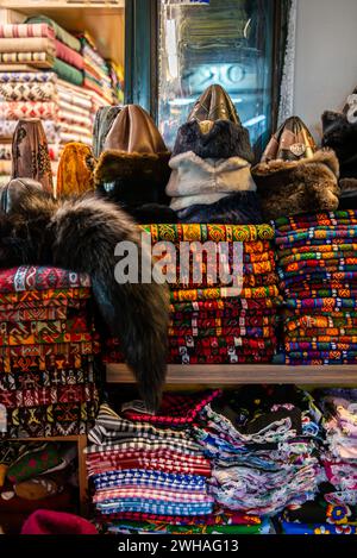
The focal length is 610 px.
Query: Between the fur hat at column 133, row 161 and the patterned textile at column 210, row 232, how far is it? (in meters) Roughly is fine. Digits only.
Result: 0.3
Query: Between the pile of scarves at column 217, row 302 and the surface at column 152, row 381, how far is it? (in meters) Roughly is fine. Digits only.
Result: 0.3
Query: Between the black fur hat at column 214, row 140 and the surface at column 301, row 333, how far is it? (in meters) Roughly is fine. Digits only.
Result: 0.6
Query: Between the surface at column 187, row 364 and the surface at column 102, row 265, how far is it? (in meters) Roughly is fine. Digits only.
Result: 0.4
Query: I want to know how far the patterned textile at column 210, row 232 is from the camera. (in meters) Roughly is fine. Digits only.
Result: 1.8
